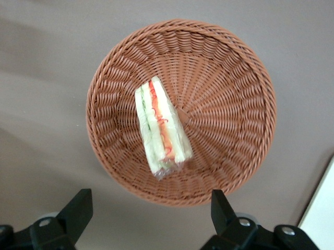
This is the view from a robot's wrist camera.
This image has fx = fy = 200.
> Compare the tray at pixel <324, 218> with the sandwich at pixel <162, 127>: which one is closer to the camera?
the sandwich
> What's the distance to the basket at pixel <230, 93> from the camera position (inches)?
roughly 13.2 inches
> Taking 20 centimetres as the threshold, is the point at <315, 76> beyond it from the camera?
yep
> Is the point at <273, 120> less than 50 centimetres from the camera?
yep
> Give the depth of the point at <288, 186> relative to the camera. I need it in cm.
roughly 38.4 centimetres
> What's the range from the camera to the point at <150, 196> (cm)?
roughly 34.5 centimetres
